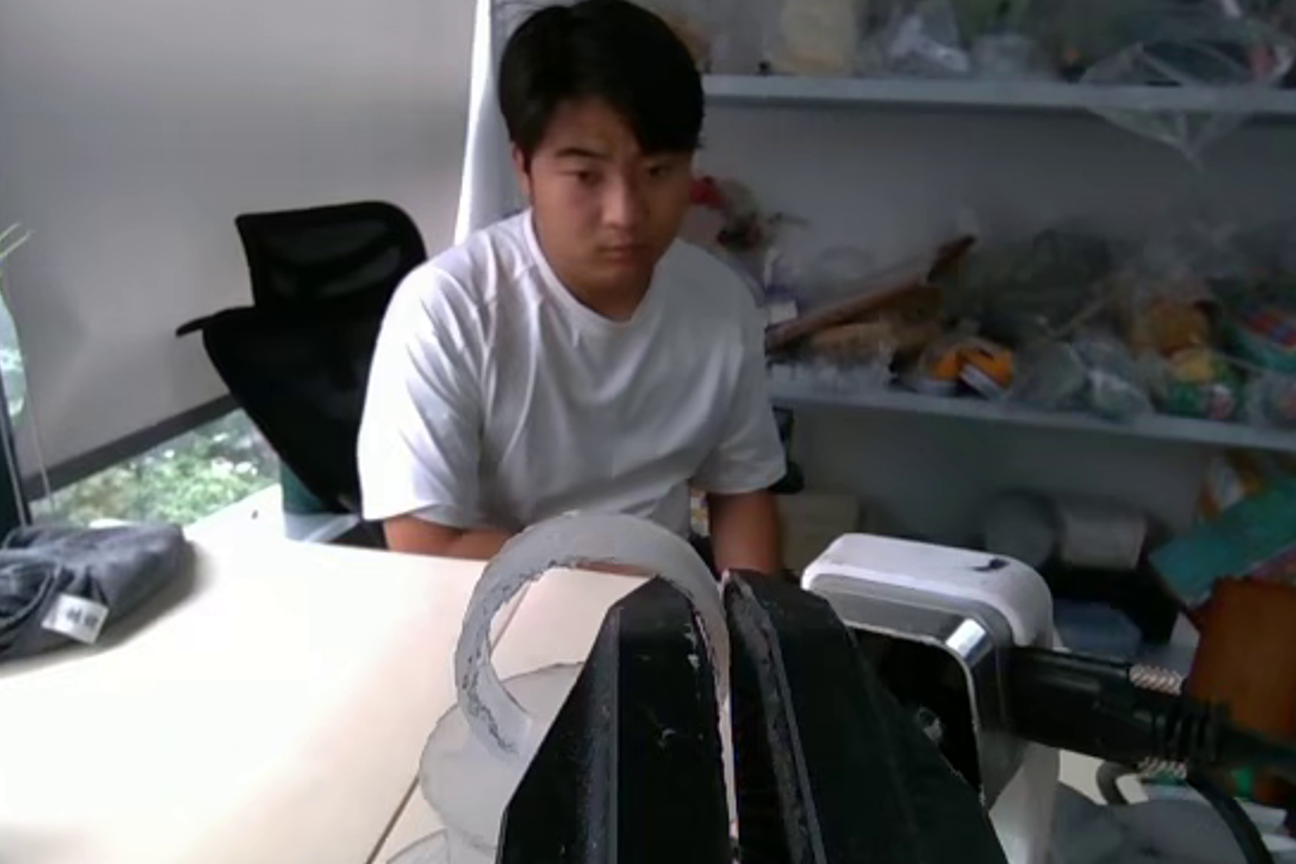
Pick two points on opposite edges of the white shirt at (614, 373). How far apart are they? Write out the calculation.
True size ≈ 45.0 cm
Edges: (373, 370), (764, 375)
Apparent size = √((764 - 373)² + (375 - 370)²) = 391 px
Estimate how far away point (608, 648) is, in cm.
8.2
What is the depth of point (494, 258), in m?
0.96
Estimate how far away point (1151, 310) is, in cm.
149.9
